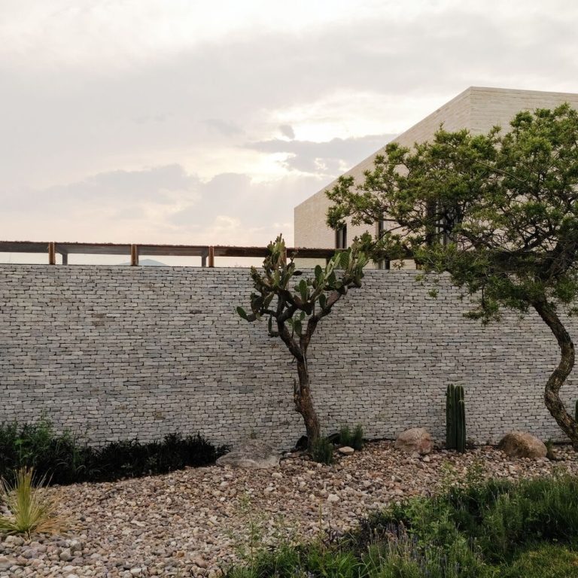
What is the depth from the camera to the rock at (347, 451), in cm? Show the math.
Edges: (337, 450), (355, 450)
True size parallel to the image plane ≈ 32.3 cm
Apparent size = 355 - 337 = 18 px
Focal length ≈ 590 px
Distance = focal length · true size / apparent size = 590 · 32.3 / 18 = 1058.7 cm
